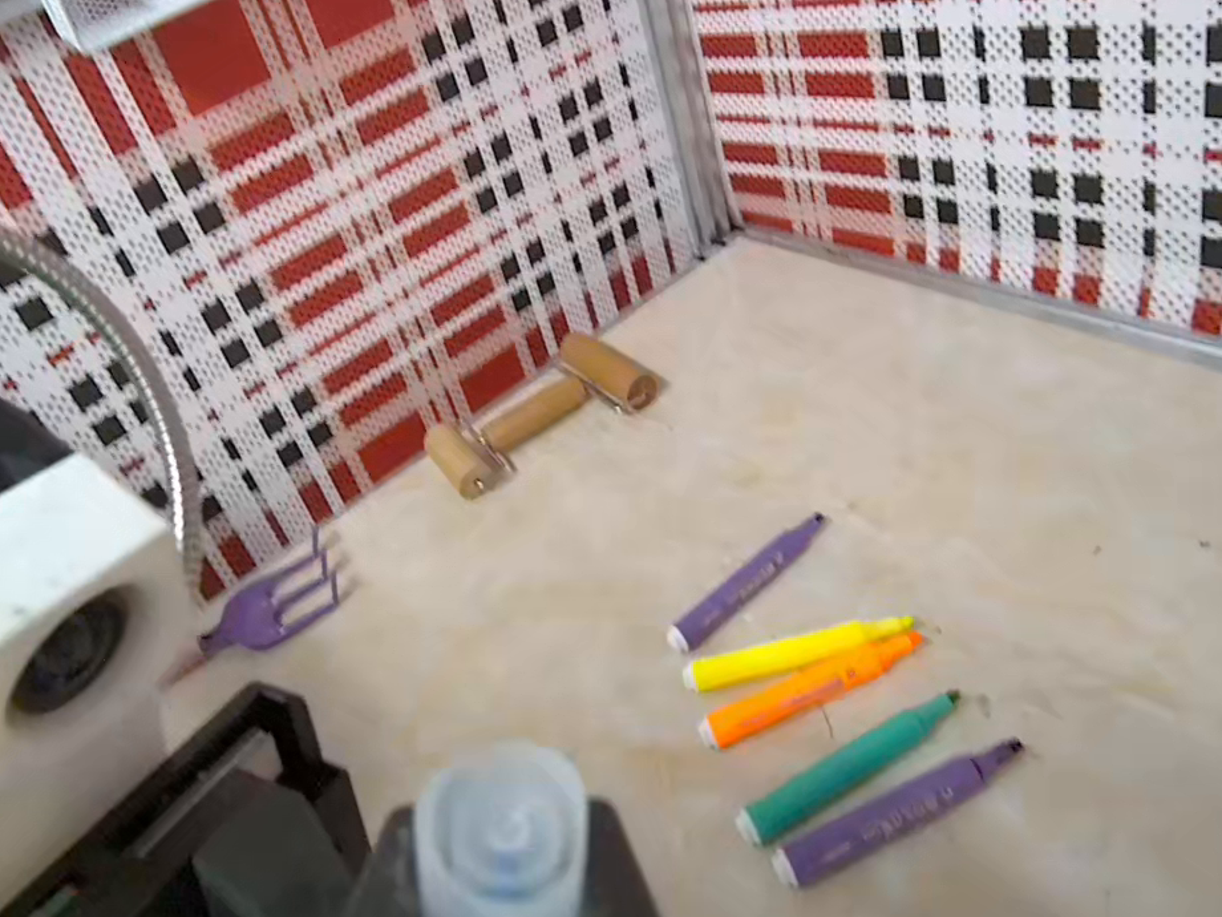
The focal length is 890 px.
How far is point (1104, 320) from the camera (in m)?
0.635
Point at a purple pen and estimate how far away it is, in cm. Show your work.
Location: (906, 810)
Edge pixels: (777, 874), (1019, 752)
Apparent size = √((1019 − 777)² + (874 − 752)²) = 271 px
Physical size ≈ 12.2 cm
Depth = focal length × physical size ÷ apparent size = 890 × 12.2 ÷ 271 = 40.1 cm
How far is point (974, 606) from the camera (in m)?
0.473
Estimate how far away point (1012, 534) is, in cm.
50.0
